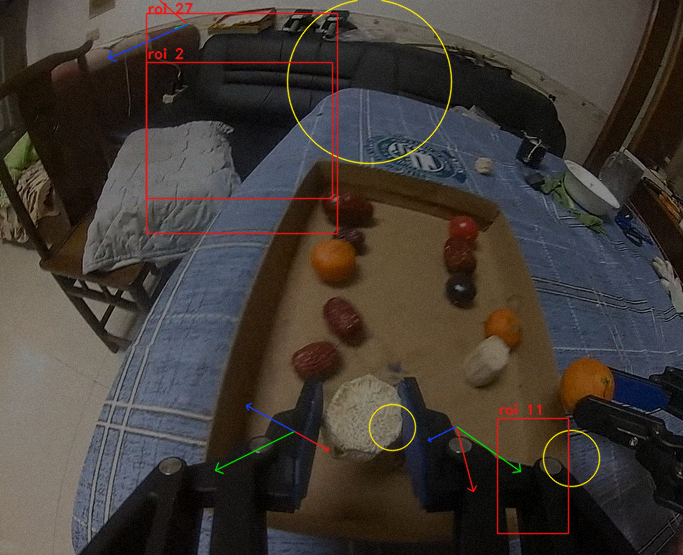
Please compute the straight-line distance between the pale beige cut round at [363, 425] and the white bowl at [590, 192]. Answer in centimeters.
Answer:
58
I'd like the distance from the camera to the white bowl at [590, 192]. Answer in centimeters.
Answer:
41
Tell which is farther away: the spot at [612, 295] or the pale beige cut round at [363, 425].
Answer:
spot at [612, 295]
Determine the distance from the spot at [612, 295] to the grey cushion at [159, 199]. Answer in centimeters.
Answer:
81
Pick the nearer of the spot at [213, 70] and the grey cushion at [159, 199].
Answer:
grey cushion at [159, 199]
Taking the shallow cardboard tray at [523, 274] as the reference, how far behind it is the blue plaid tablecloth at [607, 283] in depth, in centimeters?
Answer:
8
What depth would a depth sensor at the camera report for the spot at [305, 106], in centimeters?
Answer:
115
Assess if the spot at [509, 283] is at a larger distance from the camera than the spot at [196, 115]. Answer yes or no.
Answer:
no
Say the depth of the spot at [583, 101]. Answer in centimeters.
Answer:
105
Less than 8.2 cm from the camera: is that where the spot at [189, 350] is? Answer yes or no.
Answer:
no
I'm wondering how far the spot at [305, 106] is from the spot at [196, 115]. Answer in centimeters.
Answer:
49
